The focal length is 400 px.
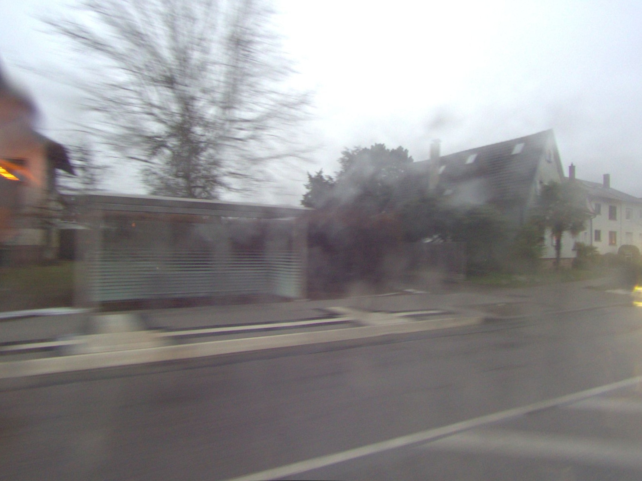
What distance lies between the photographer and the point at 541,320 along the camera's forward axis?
924cm

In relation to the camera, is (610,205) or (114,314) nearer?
(114,314)

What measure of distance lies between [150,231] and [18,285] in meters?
3.91

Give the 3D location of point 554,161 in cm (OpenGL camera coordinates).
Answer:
(1668, 543, -2925)

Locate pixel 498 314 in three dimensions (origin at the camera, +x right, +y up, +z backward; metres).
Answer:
(4.31, -1.74, -9.85)

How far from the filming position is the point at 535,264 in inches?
881

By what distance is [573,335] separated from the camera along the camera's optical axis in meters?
7.65

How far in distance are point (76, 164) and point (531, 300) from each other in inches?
623

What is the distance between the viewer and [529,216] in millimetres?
25534

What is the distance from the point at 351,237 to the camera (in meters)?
14.0

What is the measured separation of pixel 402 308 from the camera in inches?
370

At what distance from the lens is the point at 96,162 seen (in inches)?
560

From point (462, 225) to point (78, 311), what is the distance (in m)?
16.2

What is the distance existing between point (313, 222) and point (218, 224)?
13.0 feet

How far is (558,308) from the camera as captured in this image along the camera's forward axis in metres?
11.1

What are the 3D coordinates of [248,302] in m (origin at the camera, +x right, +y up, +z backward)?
(-1.92, -1.58, -10.39)

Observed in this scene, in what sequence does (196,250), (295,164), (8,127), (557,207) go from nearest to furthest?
(196,250) → (295,164) → (8,127) → (557,207)

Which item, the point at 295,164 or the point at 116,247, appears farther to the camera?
the point at 295,164

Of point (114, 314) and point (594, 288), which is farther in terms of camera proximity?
point (594, 288)

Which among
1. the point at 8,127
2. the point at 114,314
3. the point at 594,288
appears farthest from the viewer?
the point at 8,127

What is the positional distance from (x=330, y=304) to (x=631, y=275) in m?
16.0

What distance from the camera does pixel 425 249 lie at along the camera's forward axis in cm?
2137

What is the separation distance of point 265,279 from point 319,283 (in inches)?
143
